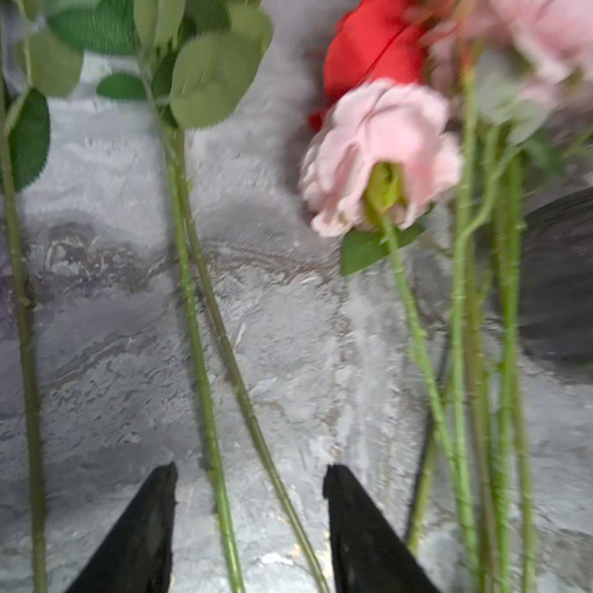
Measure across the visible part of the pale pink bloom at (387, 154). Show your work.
True span ~ 7.1 cm
Edge pixels: (301, 176), (454, 138)
Apparent span = sqrt((454 - 301)**2 + (176 - 138)**2) = 158 px
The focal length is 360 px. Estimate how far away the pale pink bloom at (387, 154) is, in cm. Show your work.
Depth = focal length * true span / apparent span = 360 * 7.1 / 158 = 16.2 cm
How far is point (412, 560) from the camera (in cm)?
6.8
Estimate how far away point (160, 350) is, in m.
0.167
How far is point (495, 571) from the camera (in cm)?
16.3
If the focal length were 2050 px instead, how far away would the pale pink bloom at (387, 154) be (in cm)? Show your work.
Depth = focal length * true span / apparent span = 2050 * 7.1 / 158 = 92.1 cm
